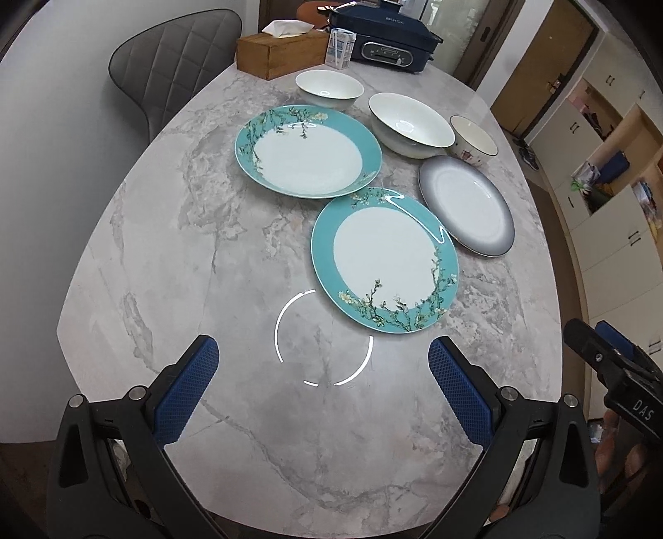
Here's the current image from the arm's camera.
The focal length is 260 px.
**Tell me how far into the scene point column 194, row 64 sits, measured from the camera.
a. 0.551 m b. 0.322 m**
a

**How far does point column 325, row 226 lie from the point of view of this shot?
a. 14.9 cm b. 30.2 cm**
b

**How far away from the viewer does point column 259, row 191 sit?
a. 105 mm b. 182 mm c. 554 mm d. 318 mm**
d

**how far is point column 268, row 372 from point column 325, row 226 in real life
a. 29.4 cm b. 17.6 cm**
b

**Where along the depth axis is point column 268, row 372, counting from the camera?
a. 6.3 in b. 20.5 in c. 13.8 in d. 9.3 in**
d

